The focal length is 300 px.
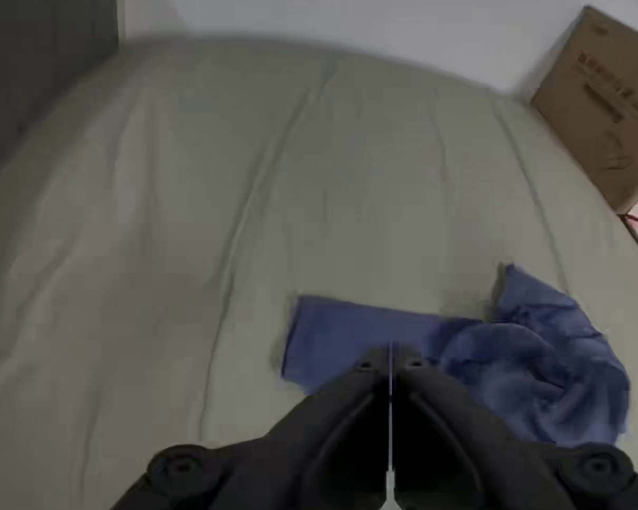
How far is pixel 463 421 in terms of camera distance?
2.39 inches

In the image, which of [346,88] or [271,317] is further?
[346,88]

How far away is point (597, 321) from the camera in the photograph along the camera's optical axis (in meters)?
0.348

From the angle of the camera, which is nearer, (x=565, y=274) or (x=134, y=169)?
(x=134, y=169)

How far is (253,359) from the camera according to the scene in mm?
256

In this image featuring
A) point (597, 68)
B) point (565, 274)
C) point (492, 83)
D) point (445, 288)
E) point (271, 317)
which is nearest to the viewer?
point (271, 317)

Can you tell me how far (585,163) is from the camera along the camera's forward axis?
0.624 metres

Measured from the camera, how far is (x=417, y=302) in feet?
1.027

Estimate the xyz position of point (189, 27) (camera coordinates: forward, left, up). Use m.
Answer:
(0.581, 0.369, 0.553)

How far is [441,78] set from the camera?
68.2 centimetres

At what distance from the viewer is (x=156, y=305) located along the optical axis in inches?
10.27

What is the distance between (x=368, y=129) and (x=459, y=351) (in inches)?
14.43

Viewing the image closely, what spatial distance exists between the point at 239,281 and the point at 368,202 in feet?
0.617

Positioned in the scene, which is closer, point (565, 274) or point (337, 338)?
point (337, 338)

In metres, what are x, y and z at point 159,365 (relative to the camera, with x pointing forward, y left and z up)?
(0.235, 0.143, -0.098)

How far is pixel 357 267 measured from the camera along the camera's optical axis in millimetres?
323

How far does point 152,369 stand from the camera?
0.761 feet

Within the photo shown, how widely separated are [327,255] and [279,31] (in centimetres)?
65.7

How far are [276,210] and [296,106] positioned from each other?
22.4 centimetres

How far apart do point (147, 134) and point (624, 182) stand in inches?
42.44

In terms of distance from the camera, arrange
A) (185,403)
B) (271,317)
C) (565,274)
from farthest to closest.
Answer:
1. (565,274)
2. (271,317)
3. (185,403)

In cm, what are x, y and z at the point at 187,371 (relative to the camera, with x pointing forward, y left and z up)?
(23.8, 11.7, -10.1)

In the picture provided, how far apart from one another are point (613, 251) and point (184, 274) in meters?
0.836
